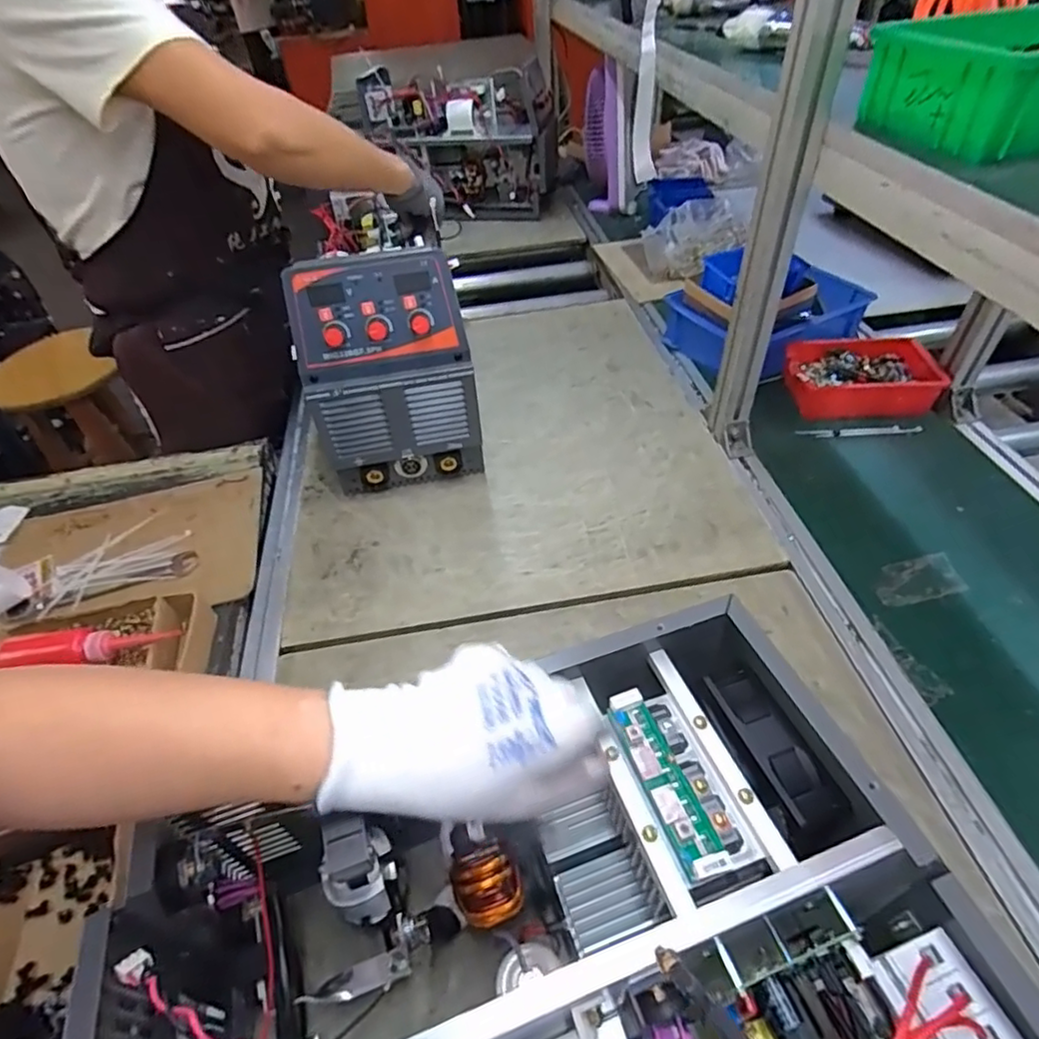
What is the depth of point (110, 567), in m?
0.740
